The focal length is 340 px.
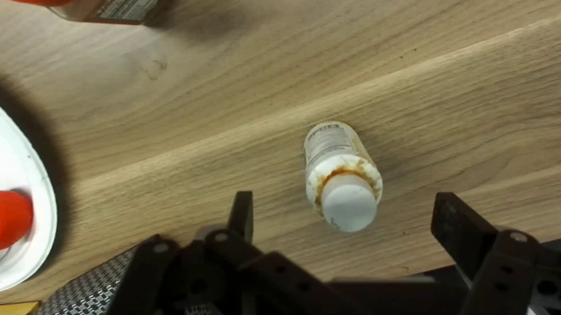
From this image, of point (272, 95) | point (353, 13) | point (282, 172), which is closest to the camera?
point (353, 13)

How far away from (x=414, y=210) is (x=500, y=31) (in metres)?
0.139

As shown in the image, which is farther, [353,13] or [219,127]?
[219,127]

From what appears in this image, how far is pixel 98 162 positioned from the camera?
0.887ft

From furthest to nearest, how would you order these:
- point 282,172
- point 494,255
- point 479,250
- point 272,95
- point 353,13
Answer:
point 282,172
point 272,95
point 353,13
point 479,250
point 494,255

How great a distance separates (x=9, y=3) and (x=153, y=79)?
10.7 centimetres

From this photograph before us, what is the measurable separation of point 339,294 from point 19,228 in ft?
0.936

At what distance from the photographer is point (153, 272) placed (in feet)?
0.314

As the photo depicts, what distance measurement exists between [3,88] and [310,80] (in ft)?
0.753

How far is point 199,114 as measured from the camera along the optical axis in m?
0.252

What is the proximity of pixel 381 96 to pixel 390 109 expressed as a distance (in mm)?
12

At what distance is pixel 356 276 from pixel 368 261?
18 millimetres

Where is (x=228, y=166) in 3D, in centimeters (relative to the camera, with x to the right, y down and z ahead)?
(-4.1, 0.7, 26.5)

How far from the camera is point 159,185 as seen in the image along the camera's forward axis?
0.275 metres

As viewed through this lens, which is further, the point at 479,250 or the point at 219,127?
the point at 219,127

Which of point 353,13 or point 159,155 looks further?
point 159,155

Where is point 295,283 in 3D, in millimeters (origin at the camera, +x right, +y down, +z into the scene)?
(4, 32, 86)

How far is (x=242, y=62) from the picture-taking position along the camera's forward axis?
0.237 m

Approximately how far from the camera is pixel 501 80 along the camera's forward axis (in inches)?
9.04

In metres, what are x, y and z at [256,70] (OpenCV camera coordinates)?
(-0.017, -0.062, 0.238)

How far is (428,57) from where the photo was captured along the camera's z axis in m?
0.228

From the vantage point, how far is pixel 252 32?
22.9 cm

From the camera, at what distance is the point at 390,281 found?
97mm
